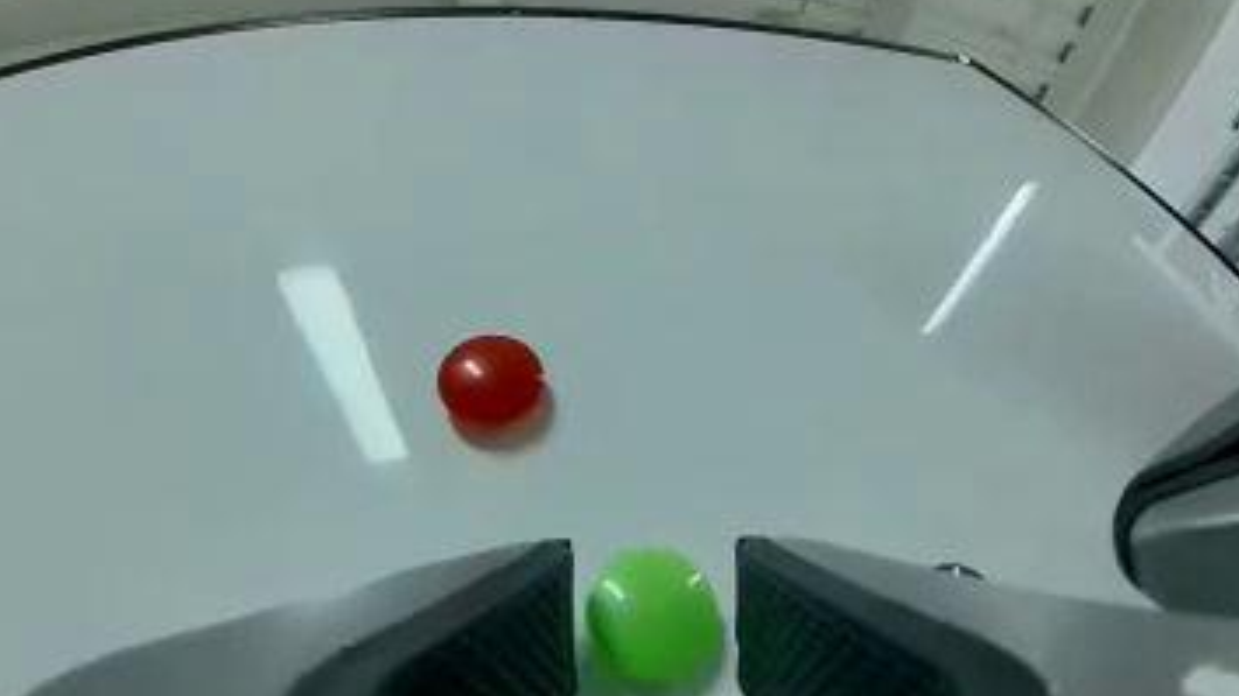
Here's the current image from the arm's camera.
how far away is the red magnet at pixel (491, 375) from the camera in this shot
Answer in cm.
13.0 centimeters.
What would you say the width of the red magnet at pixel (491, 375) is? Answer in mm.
27 millimeters.
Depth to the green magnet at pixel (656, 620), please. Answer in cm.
9.7 centimeters.
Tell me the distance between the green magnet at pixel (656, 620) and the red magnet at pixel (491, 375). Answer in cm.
6.9 centimeters.
